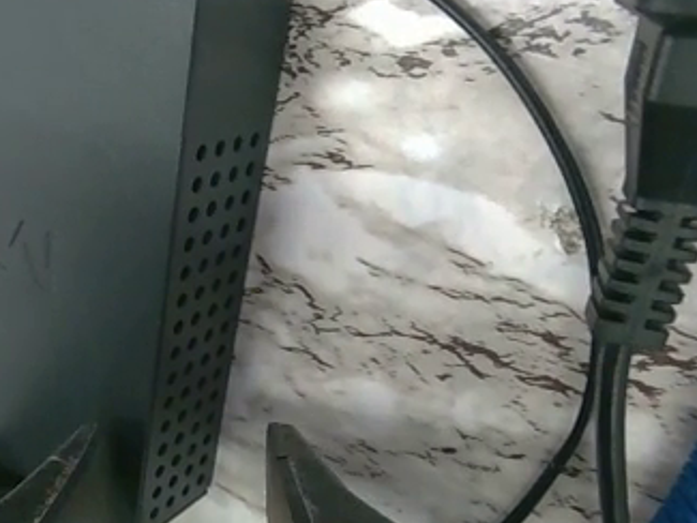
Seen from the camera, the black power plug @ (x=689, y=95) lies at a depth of 9.2 cm.
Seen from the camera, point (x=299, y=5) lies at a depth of 13.7 cm.
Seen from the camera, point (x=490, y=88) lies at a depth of 12.6 cm.
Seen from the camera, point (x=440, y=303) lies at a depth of 13.8 cm.
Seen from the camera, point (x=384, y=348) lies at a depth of 14.4 cm.
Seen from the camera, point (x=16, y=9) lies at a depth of 13.0 cm.
